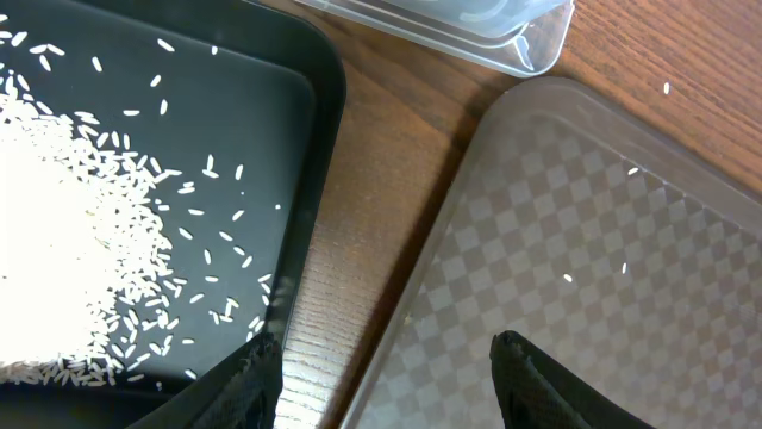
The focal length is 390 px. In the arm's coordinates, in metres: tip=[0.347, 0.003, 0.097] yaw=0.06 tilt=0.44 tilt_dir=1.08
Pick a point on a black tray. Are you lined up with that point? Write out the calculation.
Black tray: at (255, 95)
Spot straight below the gripper: (333, 262)
Error right in the image ≈ -0.036 m
Error up in the image ≈ 0.080 m
Image right, in the arm's axes = (cos(yaw), sin(yaw)) = (cos(0.06), sin(0.06)) = (0.998, 0.060)
Image up, in the arm's axes = (-sin(yaw), cos(yaw)) = (-0.060, 0.998)
Move = error right * image right + error up * image up = -0.036 * (0.998, 0.060) + 0.080 * (-0.060, 0.998) = (-0.041, 0.078) m
Target = tip + move = (0.347, 0.003) + (-0.041, 0.078) = (0.306, 0.081) m
Length of the move = sqrt((-0.041)^2 + 0.078^2) = 0.088 m
Lined up (within 0.02 m)? 0.088 >= 0.02, so no
